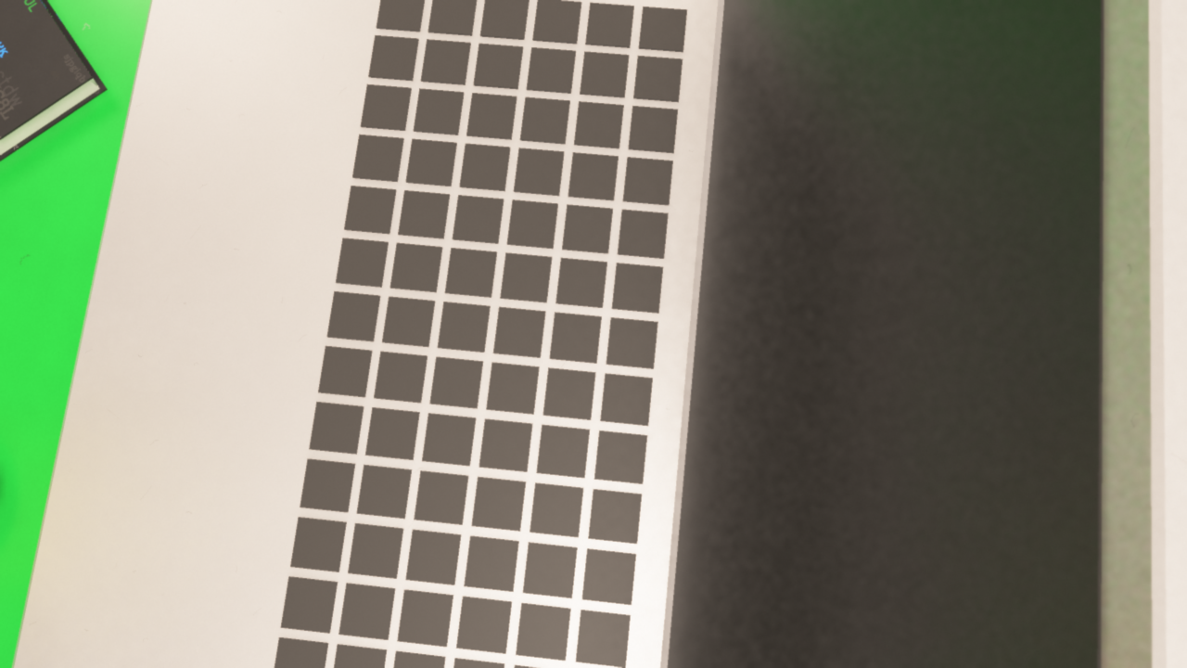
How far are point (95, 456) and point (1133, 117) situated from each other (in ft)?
1.014

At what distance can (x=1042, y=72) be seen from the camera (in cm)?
14.1

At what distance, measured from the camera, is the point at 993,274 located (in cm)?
14.6

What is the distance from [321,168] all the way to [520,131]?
0.071 metres

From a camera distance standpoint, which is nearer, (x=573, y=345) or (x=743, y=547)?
(x=743, y=547)

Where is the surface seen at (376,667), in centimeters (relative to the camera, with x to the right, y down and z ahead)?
(-6.9, 10.5, 28.8)

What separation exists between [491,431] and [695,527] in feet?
0.246

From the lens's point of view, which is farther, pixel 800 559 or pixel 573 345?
pixel 573 345

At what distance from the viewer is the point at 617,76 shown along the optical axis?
1.054 feet

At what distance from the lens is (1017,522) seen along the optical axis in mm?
133

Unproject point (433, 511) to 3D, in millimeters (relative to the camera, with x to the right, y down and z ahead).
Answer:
(-52, 58, 296)

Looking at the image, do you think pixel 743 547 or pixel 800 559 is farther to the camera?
pixel 743 547

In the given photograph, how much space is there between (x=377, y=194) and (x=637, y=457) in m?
0.128

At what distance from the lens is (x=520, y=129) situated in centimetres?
32.0

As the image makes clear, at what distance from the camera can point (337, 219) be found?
0.317 m

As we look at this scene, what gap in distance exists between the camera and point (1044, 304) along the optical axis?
13.3 cm

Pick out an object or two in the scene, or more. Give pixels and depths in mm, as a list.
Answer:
- laptop (633, 340): 304 mm

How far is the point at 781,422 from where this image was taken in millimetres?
220
